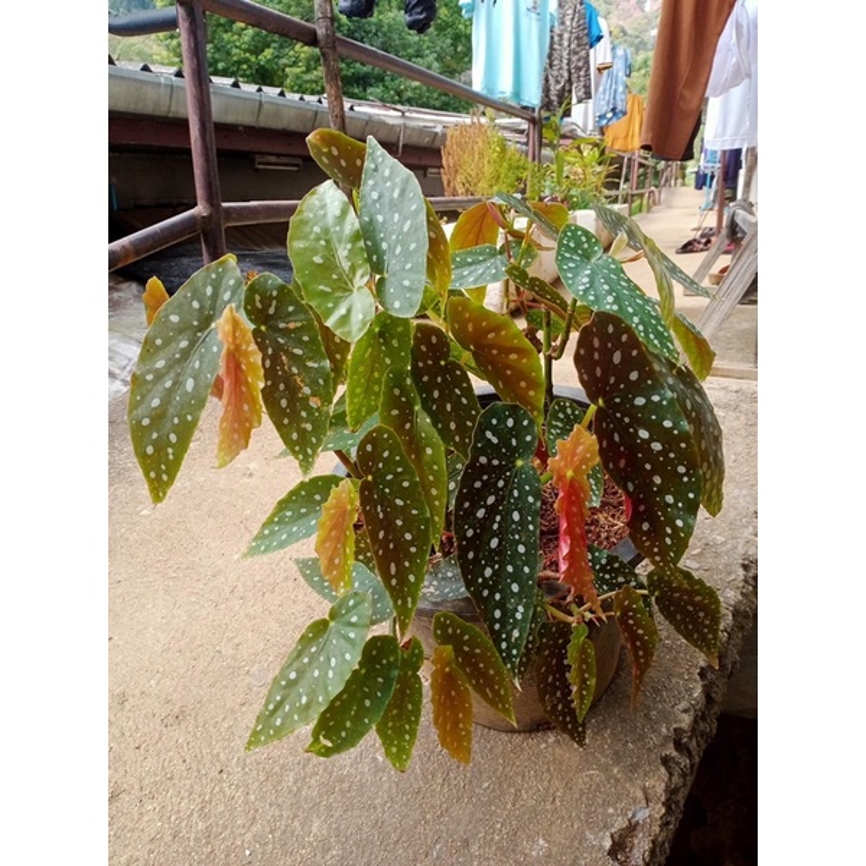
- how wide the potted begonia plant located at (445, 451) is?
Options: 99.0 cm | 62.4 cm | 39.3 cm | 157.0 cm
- 62.4 cm
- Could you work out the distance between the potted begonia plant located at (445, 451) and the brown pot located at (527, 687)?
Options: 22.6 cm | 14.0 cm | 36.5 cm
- 36.5 cm
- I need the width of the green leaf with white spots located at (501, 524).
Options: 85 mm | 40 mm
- 85 mm
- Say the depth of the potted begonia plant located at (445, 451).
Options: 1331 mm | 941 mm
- 941 mm
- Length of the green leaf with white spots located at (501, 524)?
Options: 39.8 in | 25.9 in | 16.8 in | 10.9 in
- 10.9 in
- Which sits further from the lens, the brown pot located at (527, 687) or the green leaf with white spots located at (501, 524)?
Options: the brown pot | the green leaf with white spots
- the brown pot
